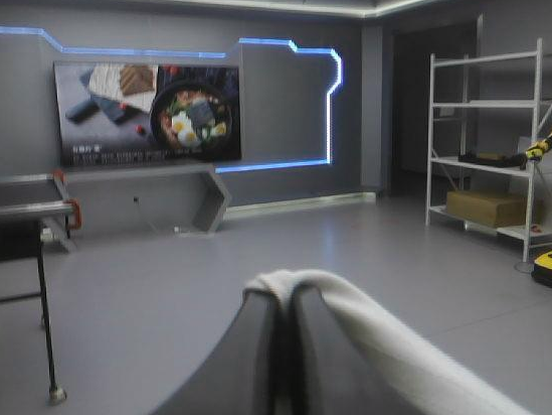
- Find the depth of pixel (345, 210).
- 5.13 m.
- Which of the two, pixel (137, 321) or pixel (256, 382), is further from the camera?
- Pixel (137, 321).
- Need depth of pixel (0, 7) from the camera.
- 3.64 m.
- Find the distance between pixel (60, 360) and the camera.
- 2.34 m.
